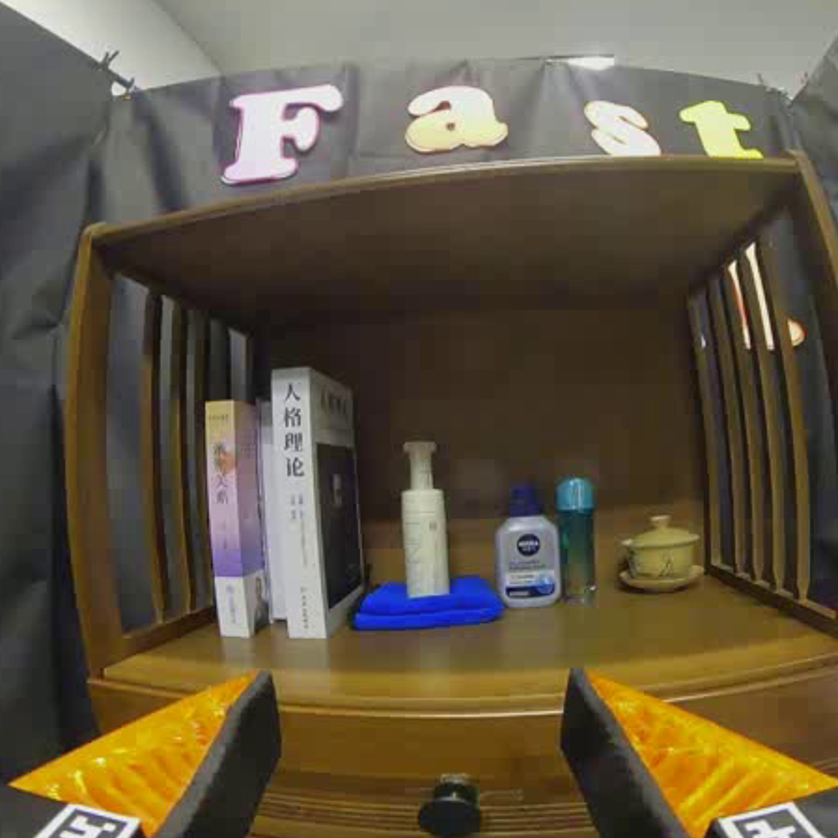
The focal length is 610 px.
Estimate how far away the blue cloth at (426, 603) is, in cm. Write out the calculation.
Physical size ≈ 13.0 cm
Edges: (357, 609), (499, 598)
Size in the image = sqrt((499 - 357)^2 + (609 - 598)^2) = 142 px
Distance from the camera = focal length * physical size / size in the image = 610 * 13.0 / 142 = 55.8 cm
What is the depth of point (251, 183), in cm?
127.6
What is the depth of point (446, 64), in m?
1.353
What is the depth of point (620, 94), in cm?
134.2
